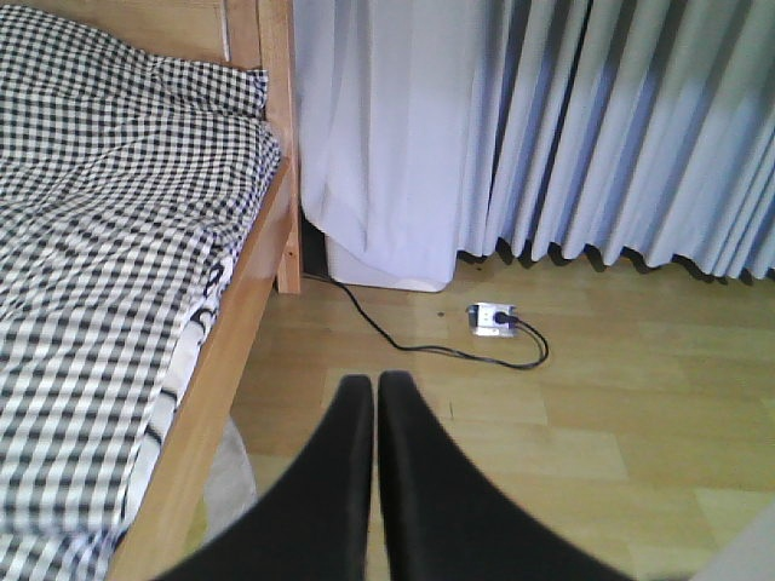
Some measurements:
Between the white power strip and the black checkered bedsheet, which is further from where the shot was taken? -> white power strip
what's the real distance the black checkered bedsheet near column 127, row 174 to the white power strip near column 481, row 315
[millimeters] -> 897
